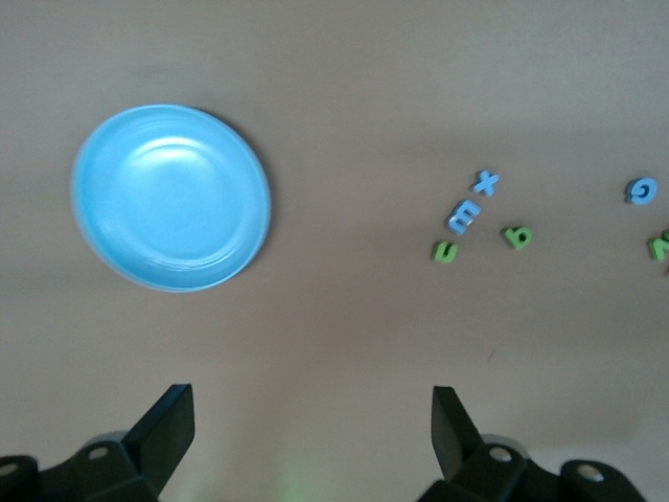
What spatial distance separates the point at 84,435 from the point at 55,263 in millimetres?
248

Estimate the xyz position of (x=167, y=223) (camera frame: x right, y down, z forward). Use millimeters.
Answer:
(-190, -36, 450)

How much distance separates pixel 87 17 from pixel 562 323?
0.647m

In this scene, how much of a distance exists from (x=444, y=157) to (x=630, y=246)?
0.275m

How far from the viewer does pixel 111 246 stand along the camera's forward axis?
0.443m

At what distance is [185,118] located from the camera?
407 millimetres

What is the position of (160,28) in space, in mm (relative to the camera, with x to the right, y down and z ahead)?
(-174, -222, 394)

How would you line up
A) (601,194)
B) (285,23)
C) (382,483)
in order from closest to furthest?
1. (285,23)
2. (601,194)
3. (382,483)

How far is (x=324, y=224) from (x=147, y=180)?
197mm

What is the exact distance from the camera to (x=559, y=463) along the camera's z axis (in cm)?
62.1

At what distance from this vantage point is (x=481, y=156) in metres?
0.458

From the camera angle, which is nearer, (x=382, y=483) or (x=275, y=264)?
(x=275, y=264)

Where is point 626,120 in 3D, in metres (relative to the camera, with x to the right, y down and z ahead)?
(0.329, -0.153, 0.457)

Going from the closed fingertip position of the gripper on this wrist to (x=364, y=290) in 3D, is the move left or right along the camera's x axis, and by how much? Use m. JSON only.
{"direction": "right", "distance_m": 0.043}

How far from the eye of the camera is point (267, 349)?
1.697ft

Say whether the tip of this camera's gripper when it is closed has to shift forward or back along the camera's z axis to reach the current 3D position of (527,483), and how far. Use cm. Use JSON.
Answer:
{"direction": "back", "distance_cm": 6.6}

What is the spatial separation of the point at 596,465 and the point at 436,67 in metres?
0.414

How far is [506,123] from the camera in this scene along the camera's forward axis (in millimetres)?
449

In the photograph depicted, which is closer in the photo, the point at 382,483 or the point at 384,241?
the point at 384,241

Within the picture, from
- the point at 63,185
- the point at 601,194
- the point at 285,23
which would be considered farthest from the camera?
the point at 601,194

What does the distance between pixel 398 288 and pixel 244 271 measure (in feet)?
0.620

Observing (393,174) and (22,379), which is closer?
(393,174)

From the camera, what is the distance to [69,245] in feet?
1.494

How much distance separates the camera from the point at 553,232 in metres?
0.495

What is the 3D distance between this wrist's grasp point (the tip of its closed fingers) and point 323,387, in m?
0.395

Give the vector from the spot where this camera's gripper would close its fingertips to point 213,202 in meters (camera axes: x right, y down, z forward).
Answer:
(-0.127, -0.121, 0.283)

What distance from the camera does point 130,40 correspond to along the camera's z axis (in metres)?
0.395
